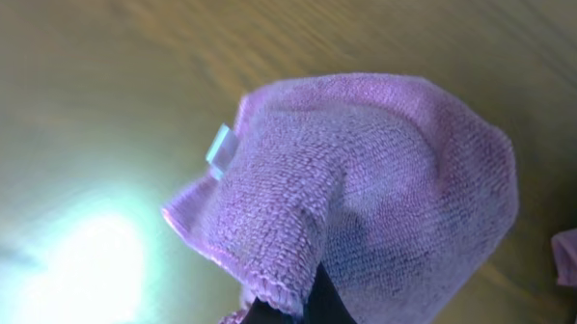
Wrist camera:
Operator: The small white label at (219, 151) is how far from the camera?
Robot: About 24.4 centimeters.
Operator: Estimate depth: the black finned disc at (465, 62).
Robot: I can't find the black finned disc in this picture.
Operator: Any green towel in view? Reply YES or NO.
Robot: NO.
